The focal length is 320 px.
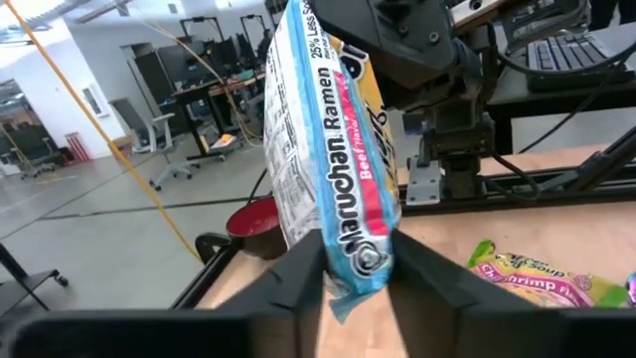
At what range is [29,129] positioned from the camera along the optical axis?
5400 mm

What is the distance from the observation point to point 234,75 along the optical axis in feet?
14.781

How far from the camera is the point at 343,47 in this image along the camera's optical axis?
0.131m

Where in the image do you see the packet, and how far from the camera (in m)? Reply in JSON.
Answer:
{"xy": [333, 149], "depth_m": 0.102}

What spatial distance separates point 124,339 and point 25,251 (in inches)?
174.80

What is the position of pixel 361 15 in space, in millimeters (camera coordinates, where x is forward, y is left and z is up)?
(157, -20, 82)

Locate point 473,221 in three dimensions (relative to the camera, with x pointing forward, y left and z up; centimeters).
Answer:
(44.3, -21.2, -5.5)

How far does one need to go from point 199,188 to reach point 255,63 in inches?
98.53

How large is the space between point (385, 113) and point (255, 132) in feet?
14.858

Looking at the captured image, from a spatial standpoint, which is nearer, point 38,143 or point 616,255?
point 616,255

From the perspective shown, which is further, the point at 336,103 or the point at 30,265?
the point at 30,265

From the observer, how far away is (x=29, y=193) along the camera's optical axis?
16.759 ft

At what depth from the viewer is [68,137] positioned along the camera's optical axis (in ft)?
18.573

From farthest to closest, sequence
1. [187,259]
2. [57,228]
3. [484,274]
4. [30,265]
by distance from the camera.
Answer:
[57,228]
[30,265]
[187,259]
[484,274]

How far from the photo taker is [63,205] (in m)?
4.250

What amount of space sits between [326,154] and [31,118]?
731.9cm

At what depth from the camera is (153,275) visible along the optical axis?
218.7 centimetres

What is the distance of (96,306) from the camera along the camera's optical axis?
2.049 m
